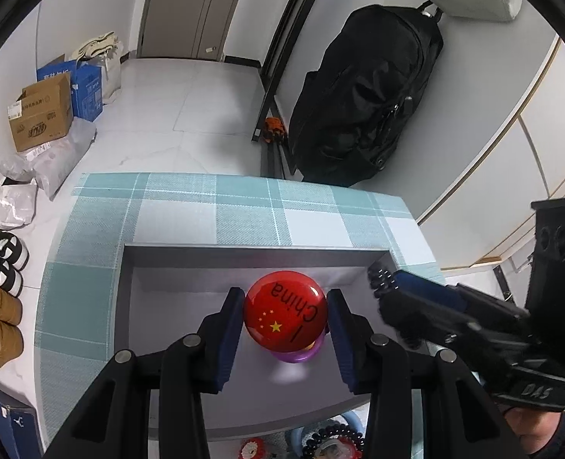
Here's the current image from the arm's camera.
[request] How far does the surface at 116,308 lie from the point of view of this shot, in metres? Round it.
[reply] It's about 0.09 m away.
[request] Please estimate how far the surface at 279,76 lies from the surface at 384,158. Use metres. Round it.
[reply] Just about 0.64 m.
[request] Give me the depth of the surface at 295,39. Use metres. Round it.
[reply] About 0.67 m.
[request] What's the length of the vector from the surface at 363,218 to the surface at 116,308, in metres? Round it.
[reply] About 0.27 m apart.
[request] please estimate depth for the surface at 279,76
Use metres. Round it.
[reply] About 0.81 m from the camera.
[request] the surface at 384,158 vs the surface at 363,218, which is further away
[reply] The surface at 384,158 is the farther one.
